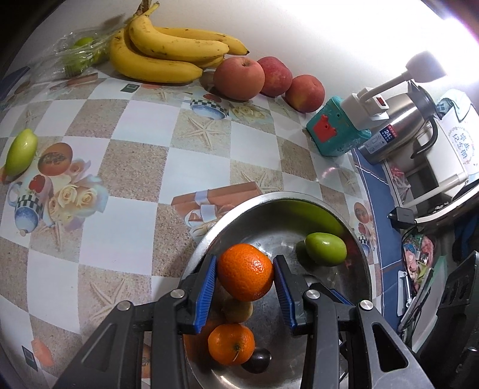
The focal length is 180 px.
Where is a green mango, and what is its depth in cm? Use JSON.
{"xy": [326, 249], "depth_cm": 17.4}
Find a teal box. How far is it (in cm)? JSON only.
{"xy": [335, 135], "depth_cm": 24.8}
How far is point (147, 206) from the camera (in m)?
0.143
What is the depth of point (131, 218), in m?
0.134
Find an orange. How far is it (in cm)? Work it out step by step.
Pixel: (245, 270)
Endpoints: (224, 251), (266, 293)
Span in the image = sqrt((266 - 224)^2 + (293 - 251)^2) = 59 px
True span: about 3.7 cm
Depth = focal length * true span / span in the image = 180 * 3.7 / 59 = 11.3 cm
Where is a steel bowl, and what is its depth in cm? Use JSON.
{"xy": [275, 222], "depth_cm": 18.0}
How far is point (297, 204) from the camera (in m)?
0.178
